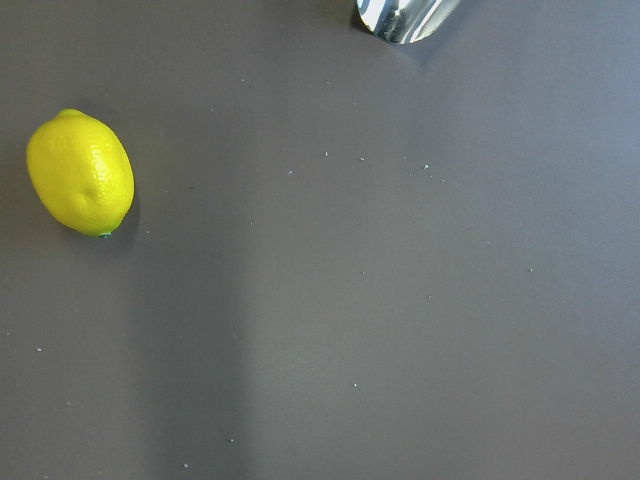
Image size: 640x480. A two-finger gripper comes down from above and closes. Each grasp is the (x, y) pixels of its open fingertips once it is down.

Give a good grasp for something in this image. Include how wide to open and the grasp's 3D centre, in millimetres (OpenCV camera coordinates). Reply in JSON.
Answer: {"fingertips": [[30, 184], [141, 162]], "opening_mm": 84, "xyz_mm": [-173, -48, 341]}

